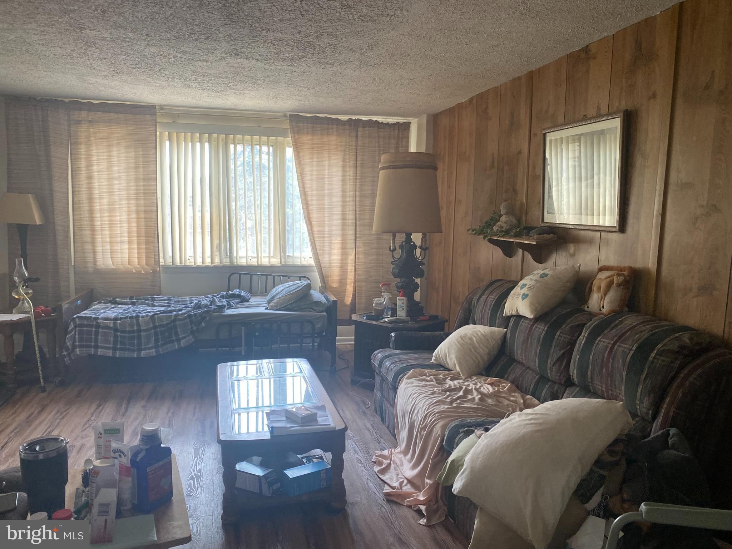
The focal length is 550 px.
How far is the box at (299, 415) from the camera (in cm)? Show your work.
Edges: (285, 415), (317, 415)
Physical size: about 15.8 cm
Apparent size = 317 - 285 = 32 px
Depth = focal length * physical size / apparent size = 550 * 15.8 / 32 = 271.6 cm
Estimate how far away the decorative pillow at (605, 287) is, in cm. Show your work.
Edges: (585, 290), (631, 290)
Physical size: about 23.5 cm
Apparent size = 631 - 585 = 46 px
Depth = focal length * physical size / apparent size = 550 * 23.5 / 46 = 281.0 cm
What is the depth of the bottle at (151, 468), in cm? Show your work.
Edges: (149, 423), (151, 512)
Physical size: about 19.2 cm
Apparent size = sqrt((151 - 149)^2 + (512 - 423)^2) = 89 px
Depth = focal length * physical size / apparent size = 550 * 19.2 / 89 = 118.7 cm
